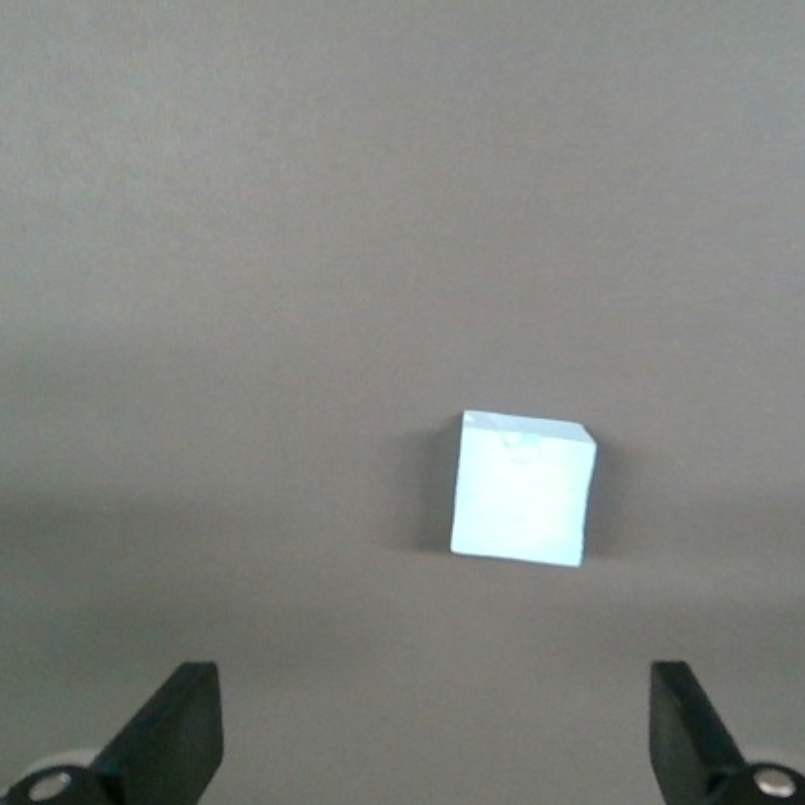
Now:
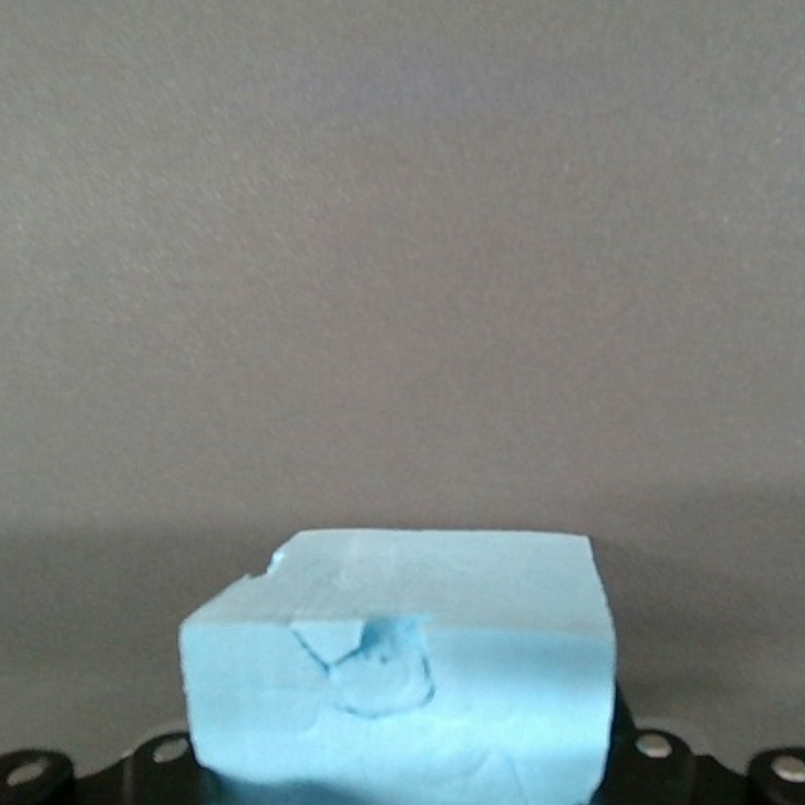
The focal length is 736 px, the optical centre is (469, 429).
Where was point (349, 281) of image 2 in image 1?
[445, 309]
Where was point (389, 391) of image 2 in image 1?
[458, 356]
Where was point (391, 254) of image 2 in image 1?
[463, 299]
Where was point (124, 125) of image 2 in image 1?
[351, 233]
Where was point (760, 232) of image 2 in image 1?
[612, 303]
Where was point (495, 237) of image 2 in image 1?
[507, 296]
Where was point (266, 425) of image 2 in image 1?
[404, 366]
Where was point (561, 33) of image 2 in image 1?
[540, 216]
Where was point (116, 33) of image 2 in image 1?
[351, 193]
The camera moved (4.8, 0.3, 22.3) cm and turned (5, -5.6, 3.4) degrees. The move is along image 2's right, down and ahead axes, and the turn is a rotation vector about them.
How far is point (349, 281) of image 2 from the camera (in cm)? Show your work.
Same point in image 1: (445, 309)
Lens distortion: small
Without the rotation = (445, 309) rotated by (-5, 5.6, -3.4) degrees = (512, 374)
Disparity in x = 512 − 349 = 163 px
Pixels from centre = 512 − 469 = 43 px
Depth = (focal length × move right − pixels from centre × move ahead) ÷ disparity = (736 × 4.8 − 43 × 22.3) ÷ 163 = (3532.8 − 958.9) ÷ 163 = 2573.9 ÷ 163 = 15.8 cm
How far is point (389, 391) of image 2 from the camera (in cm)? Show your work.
Same point in image 1: (458, 356)
Lens distortion: small
Without the rotation = (458, 356) rotated by (-5, 5.6, -3.4) degrees = (528, 419)
Disparity in x = 528 − 389 = 139 px
Pixels from centre = 528 − 469 = 59 px
Depth = (focal length × move right − pixels from centre × move ahead) ÷ disparity = (736 × 4.8 − 59 × 22.3) ÷ 139 = (3532.8 − 1315.7) ÷ 139 = 2217.1 ÷ 139 = 16.0 cm
